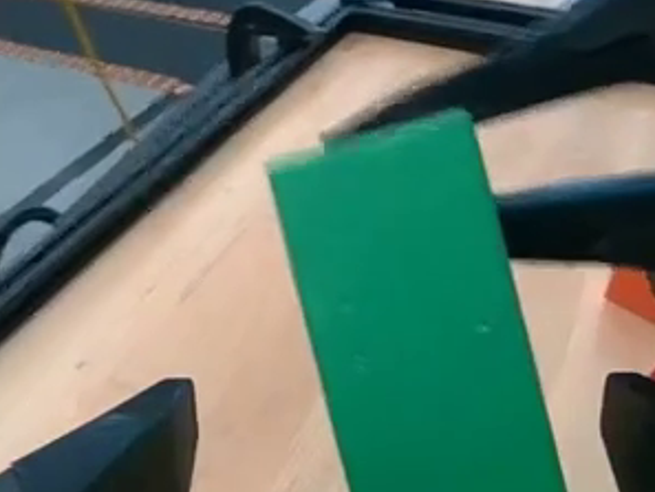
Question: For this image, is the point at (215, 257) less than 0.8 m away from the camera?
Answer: Yes

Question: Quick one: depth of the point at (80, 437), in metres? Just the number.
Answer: 0.083

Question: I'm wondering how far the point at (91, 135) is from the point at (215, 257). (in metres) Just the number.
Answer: 1.976

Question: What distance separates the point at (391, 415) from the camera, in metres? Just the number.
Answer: 0.101

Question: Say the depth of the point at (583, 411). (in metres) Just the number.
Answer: 0.315

